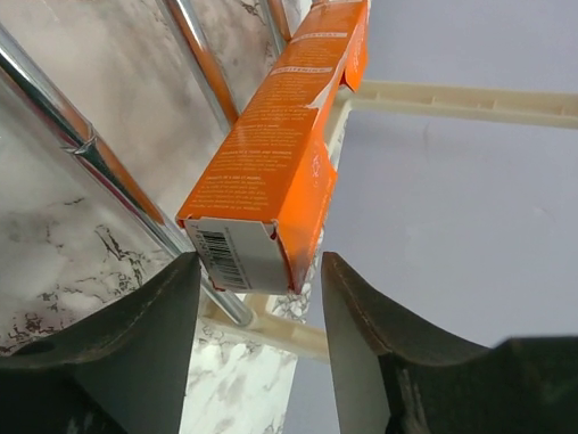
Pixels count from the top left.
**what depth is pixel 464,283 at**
Roughly 44.6 cm.

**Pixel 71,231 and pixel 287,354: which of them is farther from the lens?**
Farther: pixel 287,354

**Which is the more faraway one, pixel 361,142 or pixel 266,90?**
Pixel 361,142 is deeper.

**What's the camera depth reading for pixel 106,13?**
I'd say 14.5 cm.

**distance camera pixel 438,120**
Looks like 46.6 cm.

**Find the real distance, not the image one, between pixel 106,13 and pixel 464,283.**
roughly 40.4 cm

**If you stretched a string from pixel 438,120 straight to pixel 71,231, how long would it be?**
roughly 40.4 cm

